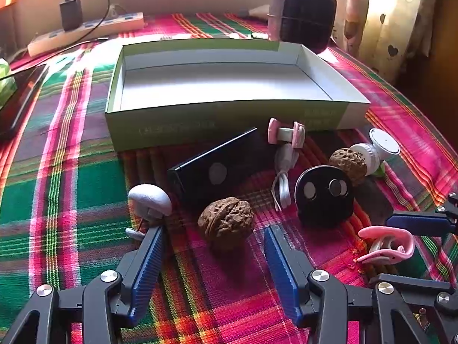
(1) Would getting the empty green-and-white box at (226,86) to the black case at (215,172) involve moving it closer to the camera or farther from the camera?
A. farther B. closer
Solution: B
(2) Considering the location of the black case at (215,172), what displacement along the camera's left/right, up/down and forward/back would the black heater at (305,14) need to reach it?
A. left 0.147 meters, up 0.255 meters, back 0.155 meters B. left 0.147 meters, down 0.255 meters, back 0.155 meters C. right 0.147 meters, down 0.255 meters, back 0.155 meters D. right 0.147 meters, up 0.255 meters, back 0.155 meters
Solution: B
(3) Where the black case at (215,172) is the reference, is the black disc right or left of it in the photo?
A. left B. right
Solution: B
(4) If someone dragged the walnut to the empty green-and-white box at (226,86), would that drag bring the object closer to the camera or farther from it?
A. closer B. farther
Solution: B
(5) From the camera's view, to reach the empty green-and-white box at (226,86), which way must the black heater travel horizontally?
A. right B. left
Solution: B
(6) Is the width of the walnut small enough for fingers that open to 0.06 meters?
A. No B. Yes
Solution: B
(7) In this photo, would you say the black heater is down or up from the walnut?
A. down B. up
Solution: B
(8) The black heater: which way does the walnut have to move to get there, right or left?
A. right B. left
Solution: A
